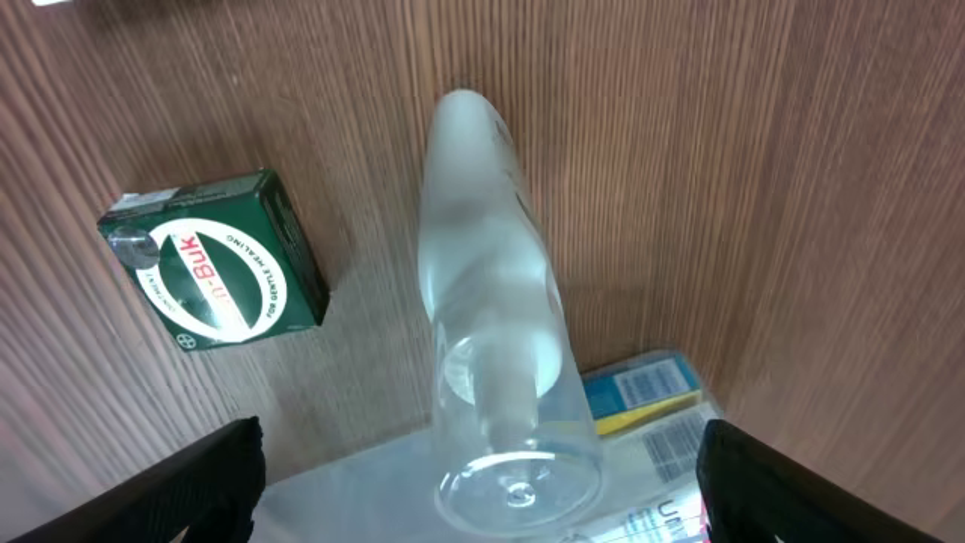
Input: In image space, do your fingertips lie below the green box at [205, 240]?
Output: yes
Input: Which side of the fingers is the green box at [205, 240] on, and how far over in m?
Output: left: 0.101
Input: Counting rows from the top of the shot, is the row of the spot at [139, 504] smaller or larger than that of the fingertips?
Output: larger
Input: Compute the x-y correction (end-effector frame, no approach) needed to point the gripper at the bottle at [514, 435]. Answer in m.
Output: right: 0.006; up: 0.011
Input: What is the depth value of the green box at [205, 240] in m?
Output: 0.178
